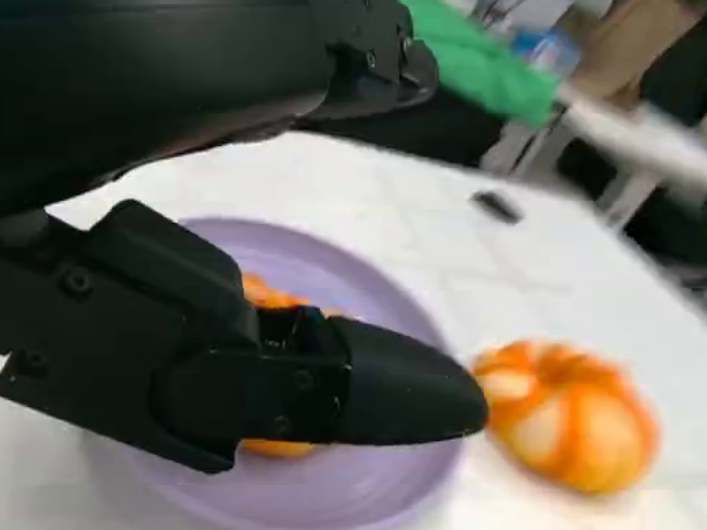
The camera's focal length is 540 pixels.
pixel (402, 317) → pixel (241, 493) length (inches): 5.9
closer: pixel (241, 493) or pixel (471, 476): pixel (241, 493)
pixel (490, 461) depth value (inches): 11.6
